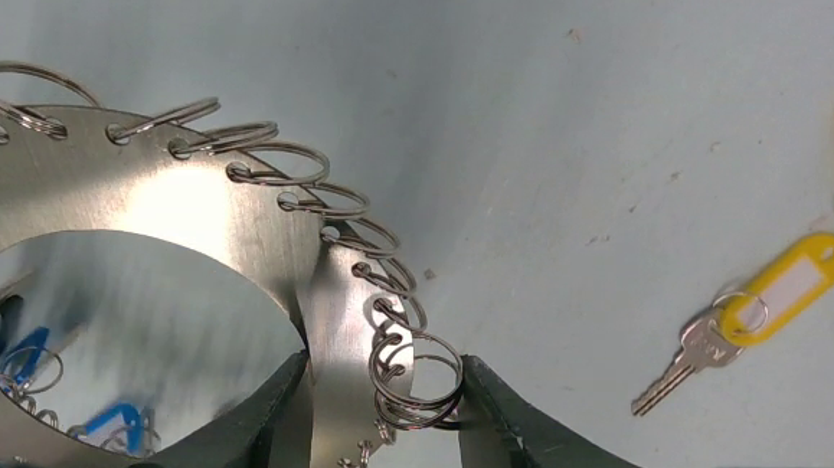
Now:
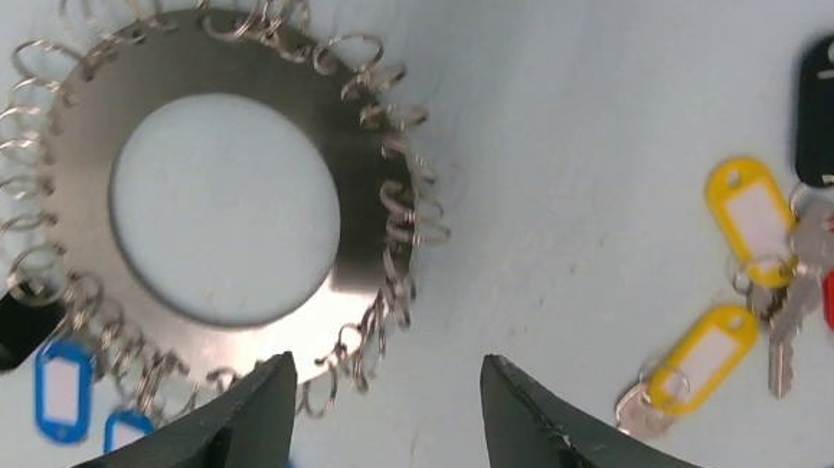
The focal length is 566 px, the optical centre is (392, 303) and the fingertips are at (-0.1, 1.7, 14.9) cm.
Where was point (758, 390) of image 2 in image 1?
[829, 326]
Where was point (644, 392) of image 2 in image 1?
[714, 320]
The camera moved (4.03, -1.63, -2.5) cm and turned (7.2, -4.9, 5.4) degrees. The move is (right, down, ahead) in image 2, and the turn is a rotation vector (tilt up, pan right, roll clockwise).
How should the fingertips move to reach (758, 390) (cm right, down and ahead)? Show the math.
Same point in image 1: (829, 326)
Lens distortion: small
With the camera's turn undone = (829, 326) rotated by (-7.2, 4.9, -5.4) degrees = (920, 355)
Disparity in x = 920 − 758 = 162 px
Pixels from centre = 920 − 392 = 528 px
Depth = (focal length × move right − pixels from centre × move ahead) / disparity = (566 × 4.03 − 528 × (-2.5)) / 162 = (2280.98 − (-1320)) / 162 = 3600.98 / 162 = 22.2 cm
Right of the camera ≈ 14.6 cm
Down from the camera ≈ 3.5 cm
From the fingertips = (right, down, depth) − fingertips = (14.6, 3.5, 22.2) − (-0.1, 1.7, 14.9) = (14.7, 1.8, 7.3) cm
If I closed now, would that point be between the fingertips? no
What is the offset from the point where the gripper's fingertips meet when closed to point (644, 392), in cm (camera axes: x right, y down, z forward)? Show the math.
Same point in image 1: (714, 320)
Lens distortion: small
With the camera's turn undone = (714, 320) rotated by (-7.2, 4.9, -5.4) degrees = (788, 360)
Disparity in x = 788 − 644 = 144 px
Pixels from centre = 788 − 392 = 396 px
Depth = (focal length × move right − pixels from centre × move ahead) / disparity = (566 × 4.03 − 396 × (-2.5)) / 144 = (2280.98 − (-990)) / 144 = 3270.98 / 144 = 22.7 cm
Right of the camera = (x − centre x) × depth / focal length = (644 − 392) × 22.7 / 566 = 10.1 cm
Down from the camera = (y − centre y) × depth / focal length = (392 − 303) × 22.7 / 566 = 3.6 cm
From the fingertips = (right, down, depth) − fingertips = (10.1, 3.6, 22.7) − (-0.1, 1.7, 14.9) = (10.2, 1.9, 7.8) cm
If I closed now, would that point be between the fingertips? no
